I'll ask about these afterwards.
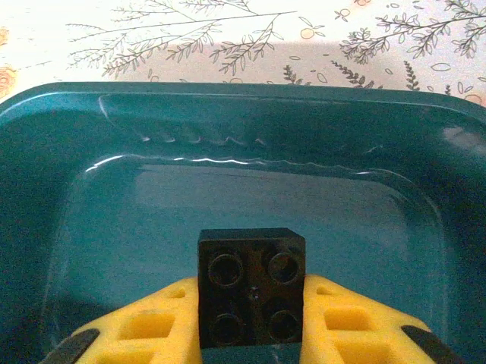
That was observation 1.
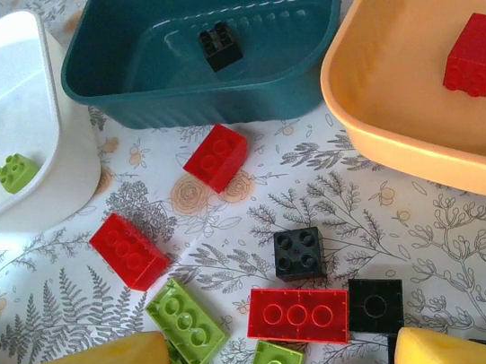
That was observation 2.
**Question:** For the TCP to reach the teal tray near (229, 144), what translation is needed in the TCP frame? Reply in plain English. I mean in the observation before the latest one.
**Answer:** The move that takes the tool tip to the teal tray near (229, 144), in its own frame, is 0.009 m left, 0.021 m up and 0.085 m forward.

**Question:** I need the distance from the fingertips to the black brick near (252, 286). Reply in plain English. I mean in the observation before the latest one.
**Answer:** From the end effector fingertips to the black brick near (252, 286) it is 0.011 m.

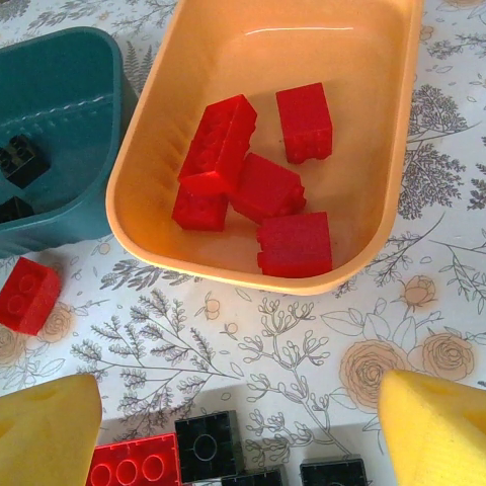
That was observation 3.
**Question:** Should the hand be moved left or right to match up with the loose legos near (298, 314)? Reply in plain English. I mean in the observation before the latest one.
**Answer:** With the gripper as reference, the loose legos near (298, 314) sits to the right.

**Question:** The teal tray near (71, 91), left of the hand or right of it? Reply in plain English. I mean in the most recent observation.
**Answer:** Horizontally, the teal tray near (71, 91) is offset from the gripper to the left.

